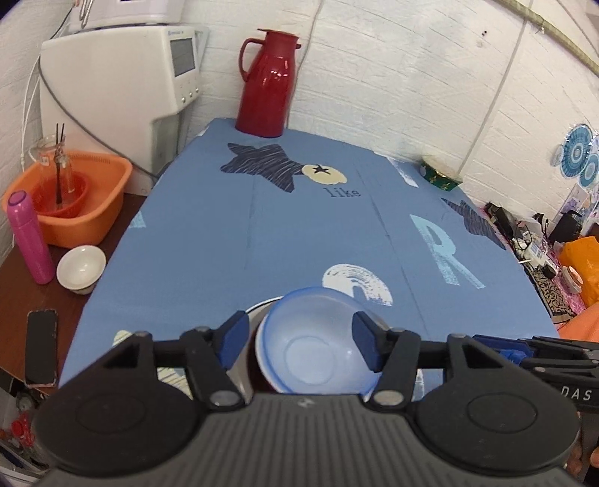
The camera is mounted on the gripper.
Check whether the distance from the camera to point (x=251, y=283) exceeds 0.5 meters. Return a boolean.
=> False
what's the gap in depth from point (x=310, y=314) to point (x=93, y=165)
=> Close to 0.313 meters.
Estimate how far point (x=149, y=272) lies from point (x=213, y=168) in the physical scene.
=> roughly 0.287 meters
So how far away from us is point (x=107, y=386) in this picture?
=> About 0.053 meters from the camera.
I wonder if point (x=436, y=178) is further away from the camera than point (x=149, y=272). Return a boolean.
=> True
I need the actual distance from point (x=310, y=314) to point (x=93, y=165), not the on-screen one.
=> Around 0.712 meters.
